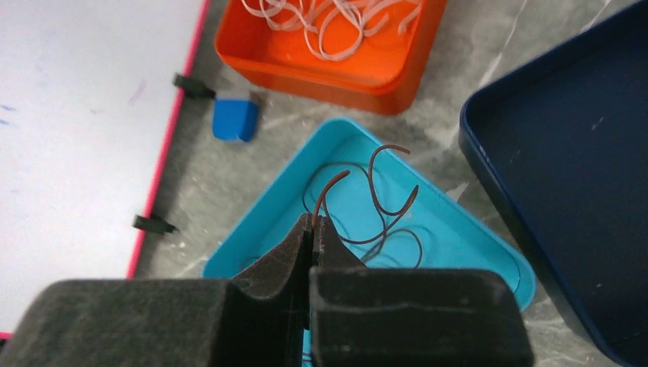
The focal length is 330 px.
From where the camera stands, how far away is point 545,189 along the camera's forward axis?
24.6cm

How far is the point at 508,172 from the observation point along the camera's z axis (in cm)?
25.7

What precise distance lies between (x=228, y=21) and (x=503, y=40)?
247 mm

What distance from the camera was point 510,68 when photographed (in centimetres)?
27.1

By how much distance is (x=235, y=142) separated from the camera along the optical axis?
1.122 feet

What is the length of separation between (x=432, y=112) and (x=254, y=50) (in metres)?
0.198

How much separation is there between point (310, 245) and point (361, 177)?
19.0 centimetres

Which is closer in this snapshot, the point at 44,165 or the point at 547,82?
the point at 547,82

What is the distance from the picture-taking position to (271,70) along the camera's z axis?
0.285 metres

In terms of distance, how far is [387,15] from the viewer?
307 mm

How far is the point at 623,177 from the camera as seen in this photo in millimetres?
231

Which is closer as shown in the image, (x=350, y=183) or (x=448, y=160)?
(x=448, y=160)

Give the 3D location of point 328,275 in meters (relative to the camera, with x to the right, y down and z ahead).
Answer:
(0.000, 0.010, 0.034)

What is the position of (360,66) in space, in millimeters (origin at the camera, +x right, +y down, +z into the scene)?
(29, -109, 313)

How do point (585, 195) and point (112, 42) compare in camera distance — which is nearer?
point (585, 195)

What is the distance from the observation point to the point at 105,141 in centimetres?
32.8

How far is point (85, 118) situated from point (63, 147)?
3.5 centimetres
